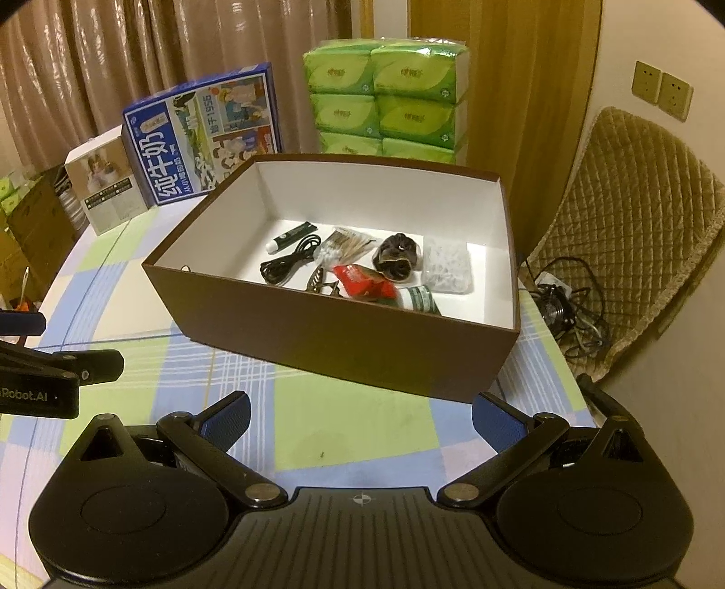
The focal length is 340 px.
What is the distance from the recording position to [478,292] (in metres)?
0.397

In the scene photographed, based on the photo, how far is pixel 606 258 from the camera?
0.639 m

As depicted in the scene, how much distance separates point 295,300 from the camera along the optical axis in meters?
0.252

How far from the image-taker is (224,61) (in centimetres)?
107.9

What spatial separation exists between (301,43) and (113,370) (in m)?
1.450

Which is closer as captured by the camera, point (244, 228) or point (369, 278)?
point (369, 278)

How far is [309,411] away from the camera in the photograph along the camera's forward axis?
31.2 cm

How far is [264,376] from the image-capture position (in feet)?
1.112

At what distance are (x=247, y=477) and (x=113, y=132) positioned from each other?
2.416ft

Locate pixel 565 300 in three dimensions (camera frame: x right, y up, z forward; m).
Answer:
(0.453, 0.031, 0.660)

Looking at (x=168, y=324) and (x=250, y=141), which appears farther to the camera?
(x=250, y=141)

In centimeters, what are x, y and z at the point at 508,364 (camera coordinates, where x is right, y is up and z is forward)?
(15.5, -5.4, 33.3)

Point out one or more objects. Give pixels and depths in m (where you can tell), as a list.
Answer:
- clear bag (447, 265)
- tape roll (419, 297): 0.358 m
- quilted chair (635, 236): 0.539 m
- hair clip (323, 281)

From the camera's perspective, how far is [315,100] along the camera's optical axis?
1.687 ft

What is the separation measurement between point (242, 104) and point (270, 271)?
0.324 meters

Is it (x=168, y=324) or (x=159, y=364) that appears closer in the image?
(x=159, y=364)

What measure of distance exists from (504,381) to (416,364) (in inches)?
4.44

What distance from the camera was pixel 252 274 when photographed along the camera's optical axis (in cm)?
43.6
